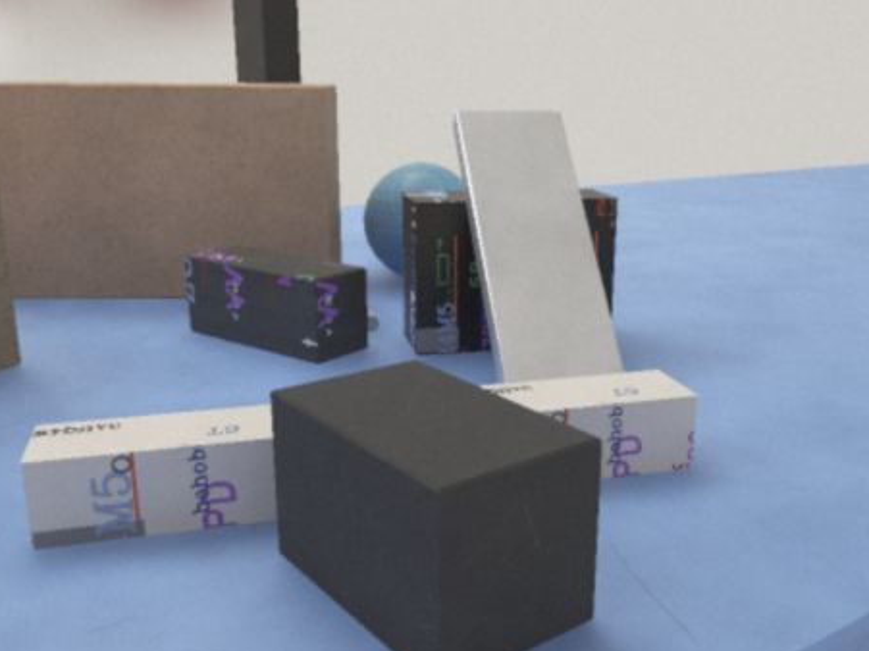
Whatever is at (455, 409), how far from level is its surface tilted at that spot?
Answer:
0 deg.
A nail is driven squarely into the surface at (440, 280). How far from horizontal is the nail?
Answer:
0 deg.
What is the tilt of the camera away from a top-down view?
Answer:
75 deg.
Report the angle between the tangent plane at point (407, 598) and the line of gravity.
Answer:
0 deg.
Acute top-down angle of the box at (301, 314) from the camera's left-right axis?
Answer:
39 deg.
